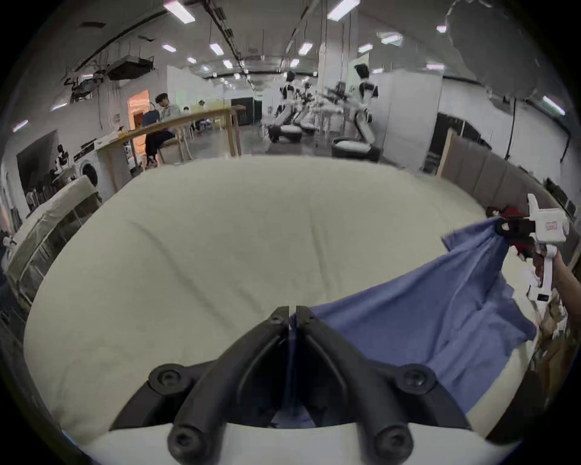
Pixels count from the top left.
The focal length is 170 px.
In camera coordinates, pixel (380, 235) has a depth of 0.364 m.
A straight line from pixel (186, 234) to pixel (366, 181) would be 0.641 m long.
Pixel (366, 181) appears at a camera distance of 0.625 m.
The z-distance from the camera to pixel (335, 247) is 0.328 m.
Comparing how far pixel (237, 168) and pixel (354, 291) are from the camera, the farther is pixel (237, 168).
